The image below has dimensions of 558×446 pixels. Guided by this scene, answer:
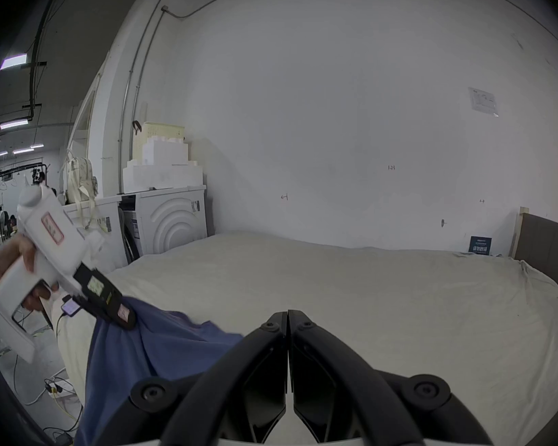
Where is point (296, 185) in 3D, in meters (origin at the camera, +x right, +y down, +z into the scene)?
(0.105, -0.231, 1.174)

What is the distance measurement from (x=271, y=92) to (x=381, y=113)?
2.365 feet

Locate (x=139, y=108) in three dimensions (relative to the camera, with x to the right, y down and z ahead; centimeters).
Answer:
(-141.1, -114.6, 139.1)

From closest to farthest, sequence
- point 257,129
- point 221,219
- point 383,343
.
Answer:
point 383,343
point 257,129
point 221,219

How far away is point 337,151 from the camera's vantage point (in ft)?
3.370

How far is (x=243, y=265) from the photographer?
2.592ft

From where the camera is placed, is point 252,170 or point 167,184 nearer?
point 167,184

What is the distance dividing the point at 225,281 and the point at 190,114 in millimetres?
1553

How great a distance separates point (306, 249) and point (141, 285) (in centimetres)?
78.8

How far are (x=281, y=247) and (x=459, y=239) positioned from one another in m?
1.055

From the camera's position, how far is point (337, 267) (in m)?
0.759

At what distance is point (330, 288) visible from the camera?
601mm

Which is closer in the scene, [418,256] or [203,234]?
[418,256]

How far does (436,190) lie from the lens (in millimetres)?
818

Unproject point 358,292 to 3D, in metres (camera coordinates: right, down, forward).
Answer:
(0.253, 0.224, 0.560)

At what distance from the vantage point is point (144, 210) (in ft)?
2.982

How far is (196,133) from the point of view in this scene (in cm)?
145.9

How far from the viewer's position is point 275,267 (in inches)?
30.23

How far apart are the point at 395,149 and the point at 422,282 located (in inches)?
28.09

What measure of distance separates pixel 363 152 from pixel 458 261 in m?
0.776

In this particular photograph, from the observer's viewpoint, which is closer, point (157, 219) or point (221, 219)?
point (157, 219)

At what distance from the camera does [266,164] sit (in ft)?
4.055

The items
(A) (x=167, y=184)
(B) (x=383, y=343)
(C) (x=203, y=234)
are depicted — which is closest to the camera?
(B) (x=383, y=343)
